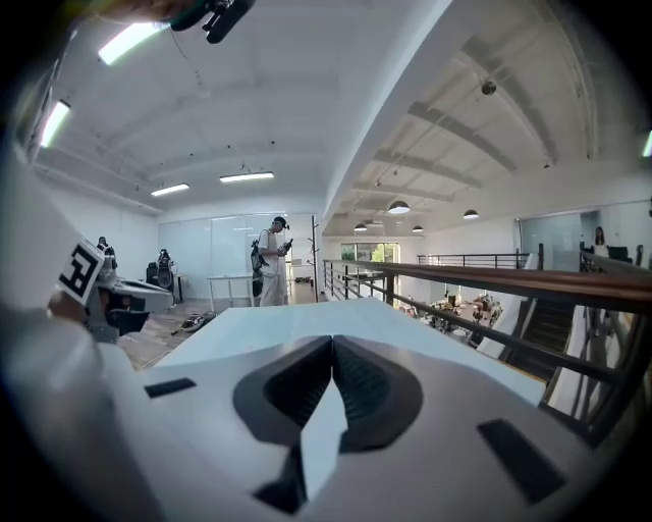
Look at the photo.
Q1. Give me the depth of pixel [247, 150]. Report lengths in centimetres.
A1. Roughly 287.7 cm.

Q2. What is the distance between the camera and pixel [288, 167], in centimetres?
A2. Roughly 366.4 cm.

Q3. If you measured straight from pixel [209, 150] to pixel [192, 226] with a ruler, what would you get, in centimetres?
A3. Roughly 227.7 cm.

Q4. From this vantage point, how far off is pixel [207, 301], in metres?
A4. Roughly 3.460 m.

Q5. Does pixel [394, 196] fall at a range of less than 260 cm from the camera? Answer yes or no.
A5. No.

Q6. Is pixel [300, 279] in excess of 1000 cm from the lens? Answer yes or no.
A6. No.

